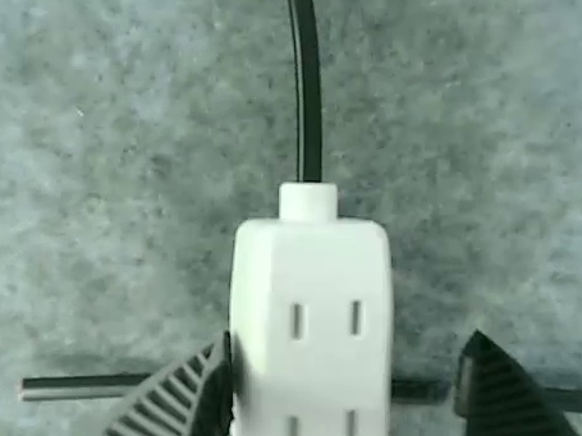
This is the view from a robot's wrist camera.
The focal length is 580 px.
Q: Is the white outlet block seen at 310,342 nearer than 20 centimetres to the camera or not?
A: yes
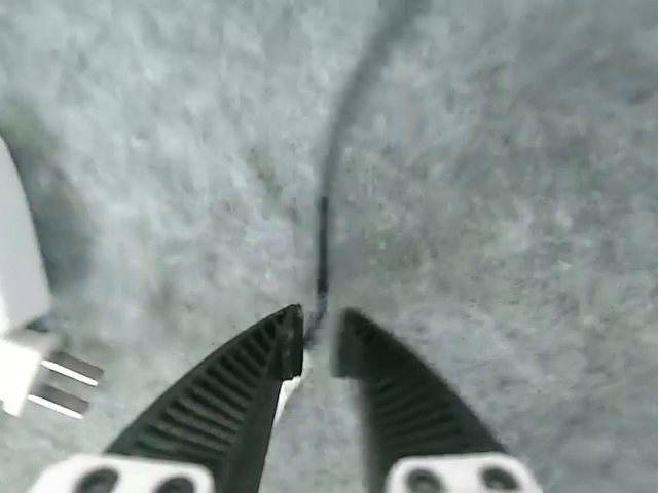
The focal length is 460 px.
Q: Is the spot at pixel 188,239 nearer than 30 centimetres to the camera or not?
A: yes
